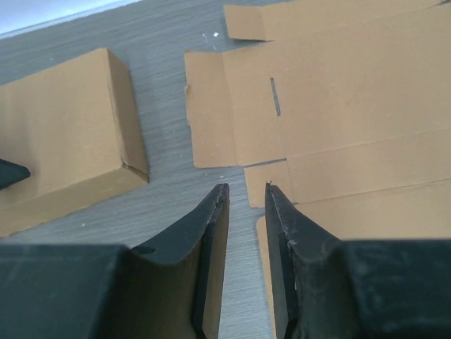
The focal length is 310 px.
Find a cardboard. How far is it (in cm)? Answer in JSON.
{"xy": [69, 119], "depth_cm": 39.7}
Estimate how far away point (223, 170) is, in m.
0.417
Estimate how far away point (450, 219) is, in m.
0.356
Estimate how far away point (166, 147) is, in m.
0.439
